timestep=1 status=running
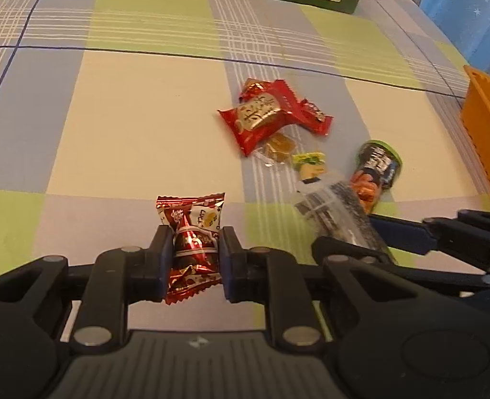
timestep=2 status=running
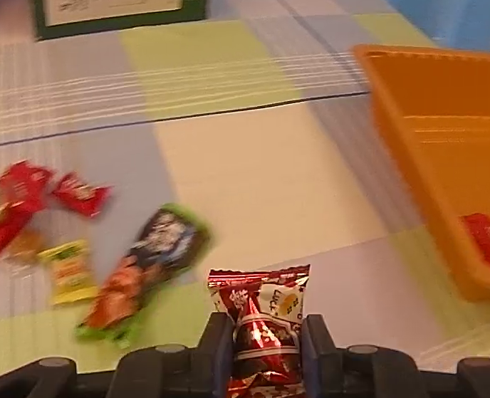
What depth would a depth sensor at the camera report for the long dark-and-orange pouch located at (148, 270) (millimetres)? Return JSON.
{"result_mm": 322}

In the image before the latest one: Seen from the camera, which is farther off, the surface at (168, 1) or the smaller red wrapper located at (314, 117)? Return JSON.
{"result": "surface at (168, 1)"}

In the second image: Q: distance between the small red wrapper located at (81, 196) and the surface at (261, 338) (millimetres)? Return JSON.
{"result_mm": 257}

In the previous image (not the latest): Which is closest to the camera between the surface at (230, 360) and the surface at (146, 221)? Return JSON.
{"result": "surface at (230, 360)"}

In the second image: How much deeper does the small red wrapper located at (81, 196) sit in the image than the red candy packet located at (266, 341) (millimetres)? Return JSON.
{"result_mm": 224}

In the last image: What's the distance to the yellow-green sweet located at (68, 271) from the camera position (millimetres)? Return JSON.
{"result_mm": 328}

